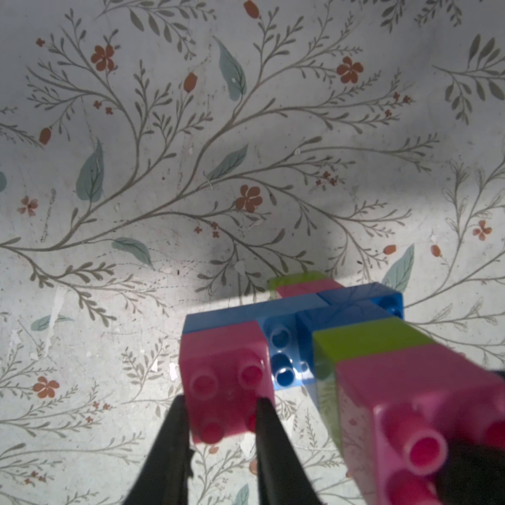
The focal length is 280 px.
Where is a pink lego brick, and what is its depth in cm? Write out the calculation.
Location: (223, 354)
Endpoints: (184, 391), (270, 375)
Size in pixels = sqrt((270 - 184)^2 + (391 - 375)^2) = 87 px
Real size: about 2.9 cm
Distance from the camera = focal length * real size / size in pixels = 280 * 2.9 / 87 = 9.3 cm
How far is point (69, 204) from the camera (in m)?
0.162
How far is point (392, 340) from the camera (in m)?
0.088
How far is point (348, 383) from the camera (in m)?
0.075
